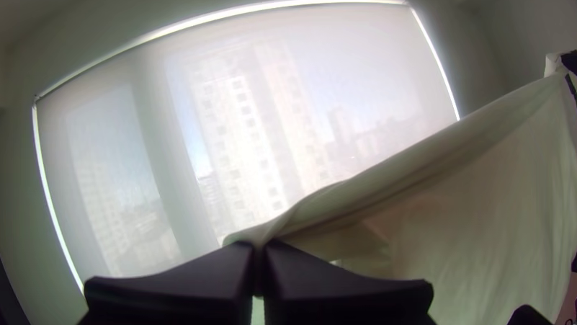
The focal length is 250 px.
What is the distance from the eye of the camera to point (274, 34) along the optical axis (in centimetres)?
87.6

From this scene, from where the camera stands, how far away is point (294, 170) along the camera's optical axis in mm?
858

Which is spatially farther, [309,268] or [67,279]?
[67,279]

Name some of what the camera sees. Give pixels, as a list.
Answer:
- t-shirt [498,210]

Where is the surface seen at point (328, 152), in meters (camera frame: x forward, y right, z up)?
(0.875, 0.144, 0.036)

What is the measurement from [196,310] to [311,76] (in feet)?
3.016

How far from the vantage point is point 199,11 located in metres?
0.864

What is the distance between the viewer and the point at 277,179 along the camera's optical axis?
2.789 ft

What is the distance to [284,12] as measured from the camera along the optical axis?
889 millimetres

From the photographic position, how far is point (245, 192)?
83.4 cm

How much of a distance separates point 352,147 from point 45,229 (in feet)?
4.587

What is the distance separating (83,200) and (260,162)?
0.733 metres

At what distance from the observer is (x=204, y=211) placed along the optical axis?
2.666 ft

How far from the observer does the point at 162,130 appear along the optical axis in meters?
0.803

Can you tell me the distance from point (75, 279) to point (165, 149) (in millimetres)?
750

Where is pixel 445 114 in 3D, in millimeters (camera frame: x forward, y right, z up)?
(969, 731, 227)
